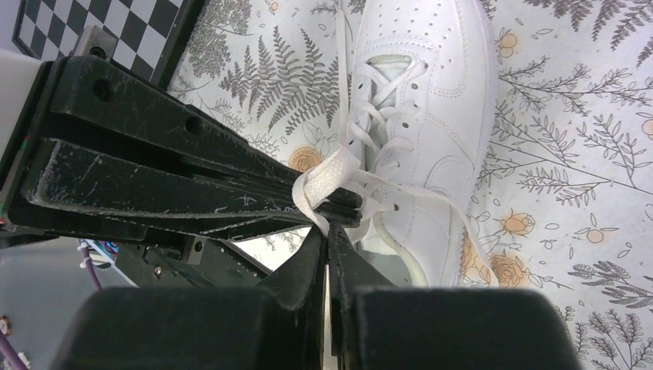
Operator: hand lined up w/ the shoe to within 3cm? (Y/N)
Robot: N
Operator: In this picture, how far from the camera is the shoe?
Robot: 19.6cm
